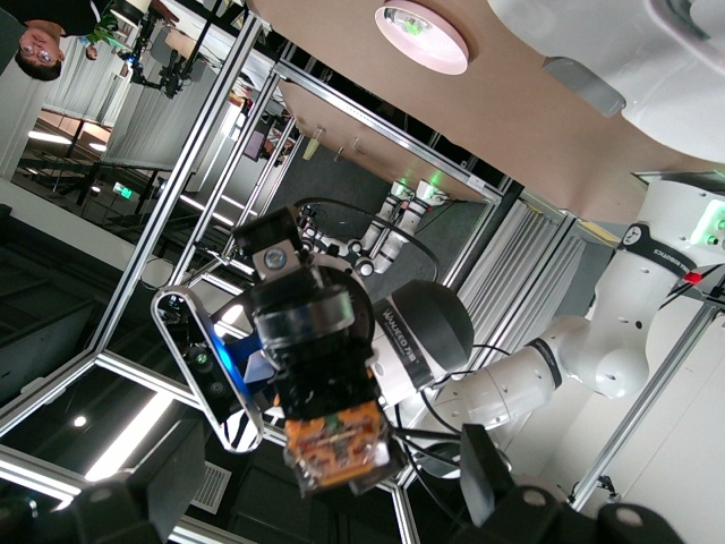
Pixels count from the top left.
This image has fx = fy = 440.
How far from the camera would you say the switch located at (335, 435) is in cm?
=> Depth: 15.6 cm.
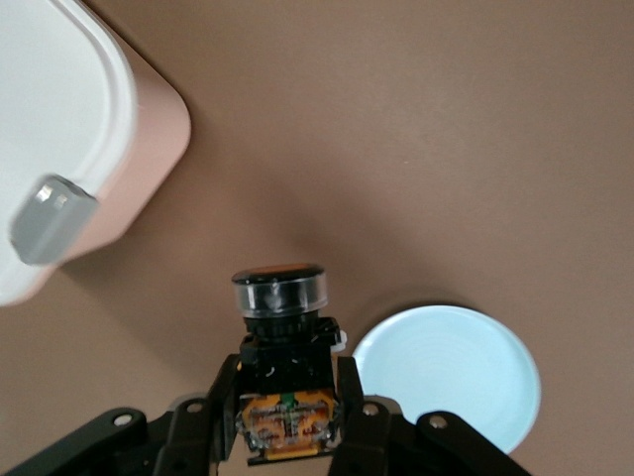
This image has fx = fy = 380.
How far from the camera would you say the orange switch located at (285, 382) is in cm?
=> Depth: 13.7 cm.
